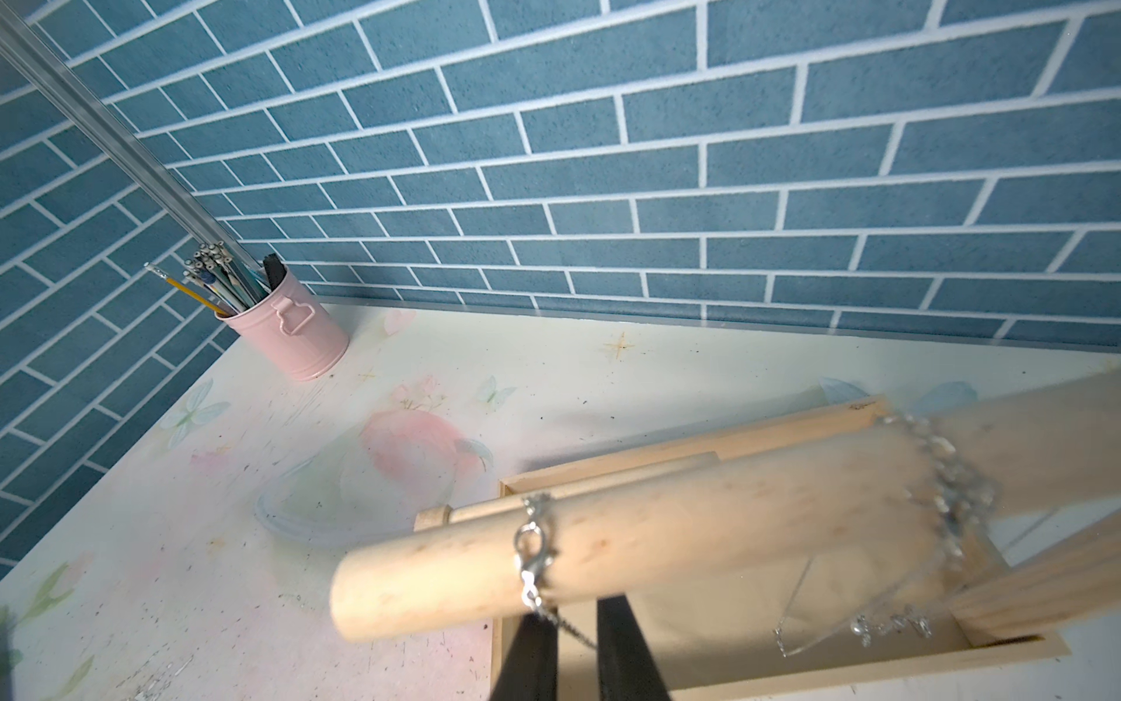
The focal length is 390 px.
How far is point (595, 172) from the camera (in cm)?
36.4
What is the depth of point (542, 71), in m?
0.315
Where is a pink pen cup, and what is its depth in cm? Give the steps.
Location: (293, 332)
Edges: (261, 301), (324, 372)
Size in the image = √((324 - 261)² + (372 - 301)²) = 95 px
True size ≈ 11.3 cm
Distance from the camera = focal length · true size / size in the image = 390 · 11.3 / 95 = 46.4 cm
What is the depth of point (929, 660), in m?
0.219
